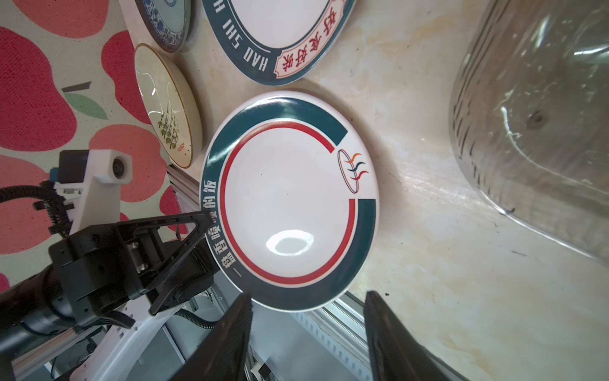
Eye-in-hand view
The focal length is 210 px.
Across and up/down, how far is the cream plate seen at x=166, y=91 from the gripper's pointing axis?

left by 0.239 metres and up by 0.052 metres

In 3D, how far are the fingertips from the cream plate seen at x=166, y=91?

0.412 metres

